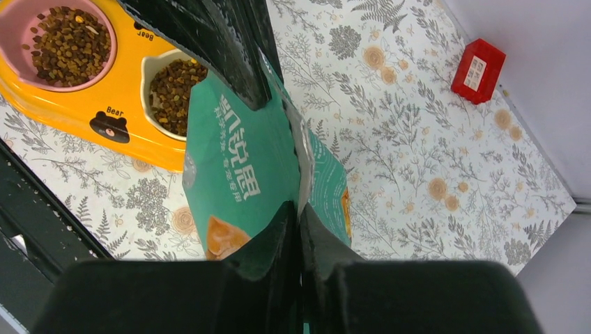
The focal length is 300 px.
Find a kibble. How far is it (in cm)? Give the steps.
Location: (173, 83)
Endpoints: (162, 126), (185, 61)
Apparent size = sqrt((185 - 162)**2 + (126 - 61)**2) = 69 px
True size ~ 9.8 cm
Depth = focal length * true size / apparent size = 300 * 9.8 / 69 = 42.6 cm
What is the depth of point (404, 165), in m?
0.54
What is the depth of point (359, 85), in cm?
52.1
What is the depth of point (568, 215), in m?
0.62
